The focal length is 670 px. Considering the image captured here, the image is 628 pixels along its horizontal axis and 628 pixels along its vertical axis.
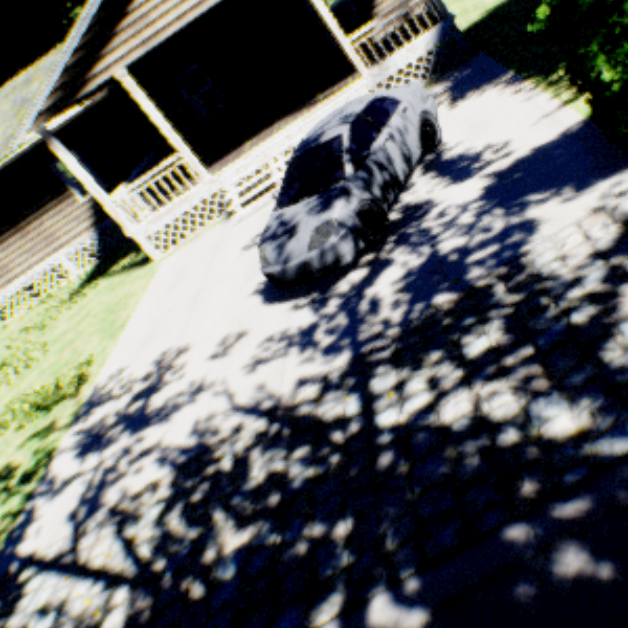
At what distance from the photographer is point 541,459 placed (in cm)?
514

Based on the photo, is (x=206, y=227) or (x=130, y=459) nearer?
(x=130, y=459)

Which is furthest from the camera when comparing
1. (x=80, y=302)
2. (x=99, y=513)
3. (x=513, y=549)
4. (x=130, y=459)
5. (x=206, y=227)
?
(x=80, y=302)

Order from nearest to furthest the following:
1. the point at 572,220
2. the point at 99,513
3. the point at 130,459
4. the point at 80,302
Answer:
1. the point at 572,220
2. the point at 99,513
3. the point at 130,459
4. the point at 80,302

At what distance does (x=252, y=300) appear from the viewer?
39.3 ft

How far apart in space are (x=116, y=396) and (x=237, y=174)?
24.3 ft

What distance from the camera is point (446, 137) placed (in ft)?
40.2

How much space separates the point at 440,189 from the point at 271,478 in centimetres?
538

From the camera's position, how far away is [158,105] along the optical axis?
21795 mm

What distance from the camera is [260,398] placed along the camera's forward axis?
8.98 meters

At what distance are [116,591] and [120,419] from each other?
13.7ft

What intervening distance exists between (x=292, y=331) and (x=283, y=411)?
1.83m

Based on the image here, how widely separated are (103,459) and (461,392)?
6318 mm

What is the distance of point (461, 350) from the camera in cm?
681

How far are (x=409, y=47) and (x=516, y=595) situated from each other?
14.2 metres

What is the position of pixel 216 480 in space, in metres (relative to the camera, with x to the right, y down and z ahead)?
(-1.02, 1.77, 8.09)

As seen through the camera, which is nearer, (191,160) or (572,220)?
(572,220)

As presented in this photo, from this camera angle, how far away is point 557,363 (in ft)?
18.8

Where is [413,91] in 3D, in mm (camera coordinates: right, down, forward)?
(1863, -4204, 12004)

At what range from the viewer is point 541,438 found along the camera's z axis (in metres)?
5.28

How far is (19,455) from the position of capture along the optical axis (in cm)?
1328

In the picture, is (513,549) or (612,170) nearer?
(513,549)

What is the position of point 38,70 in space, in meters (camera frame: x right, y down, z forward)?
(-10.11, -9.18, 25.47)
